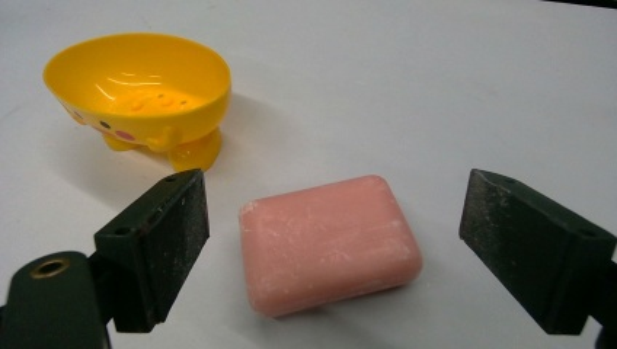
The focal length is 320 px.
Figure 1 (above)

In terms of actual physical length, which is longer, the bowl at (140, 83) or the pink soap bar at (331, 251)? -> bowl
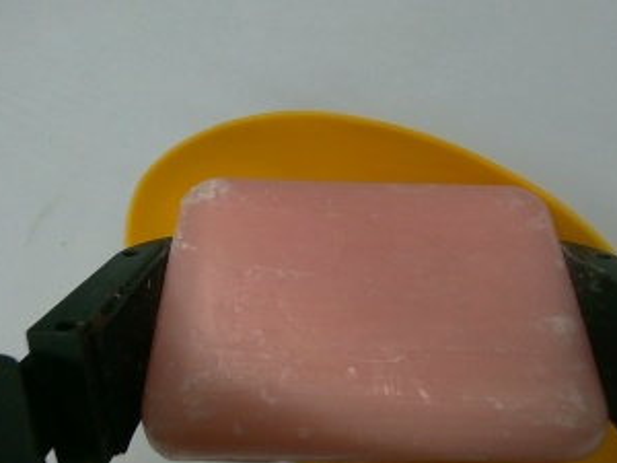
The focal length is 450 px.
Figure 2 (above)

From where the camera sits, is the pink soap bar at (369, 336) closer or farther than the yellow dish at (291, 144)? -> closer
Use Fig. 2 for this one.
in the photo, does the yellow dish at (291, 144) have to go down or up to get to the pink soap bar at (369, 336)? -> down
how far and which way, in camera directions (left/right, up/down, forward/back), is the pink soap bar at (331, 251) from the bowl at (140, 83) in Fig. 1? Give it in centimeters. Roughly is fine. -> right by 13, then down by 10, then back by 8
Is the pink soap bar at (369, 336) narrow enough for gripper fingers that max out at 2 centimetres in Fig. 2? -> No
